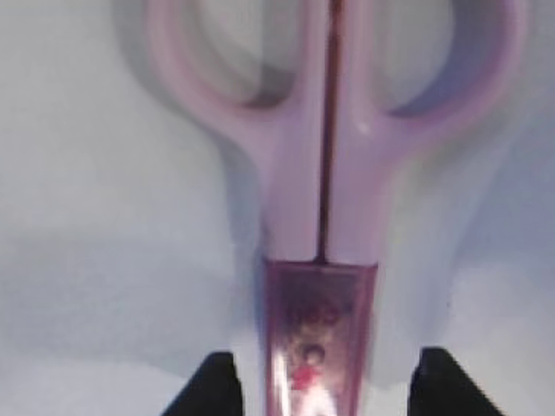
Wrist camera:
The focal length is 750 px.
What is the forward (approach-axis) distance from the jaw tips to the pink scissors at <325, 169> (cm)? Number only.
0.7
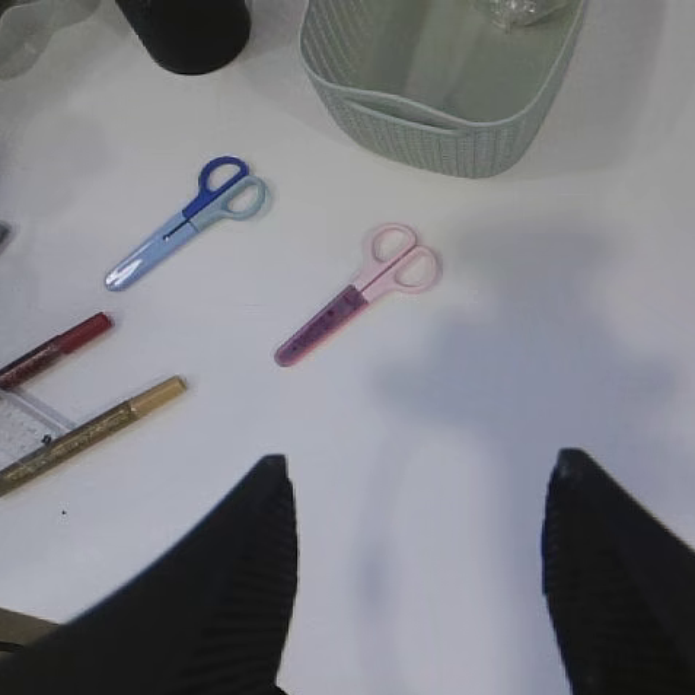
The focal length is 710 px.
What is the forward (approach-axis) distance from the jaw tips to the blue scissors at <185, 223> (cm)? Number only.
37.1
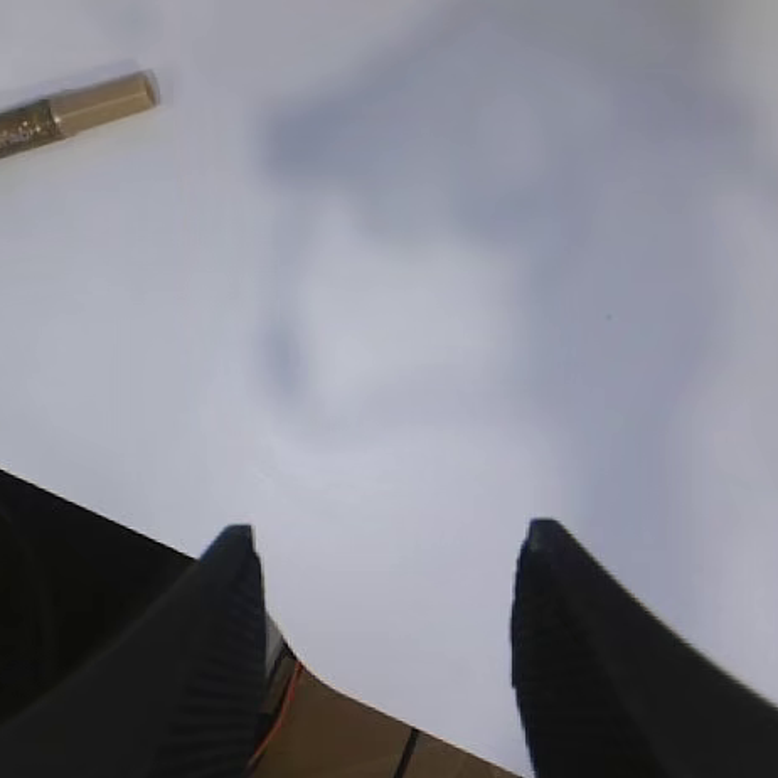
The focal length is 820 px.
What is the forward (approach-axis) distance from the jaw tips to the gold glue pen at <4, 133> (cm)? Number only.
19.1
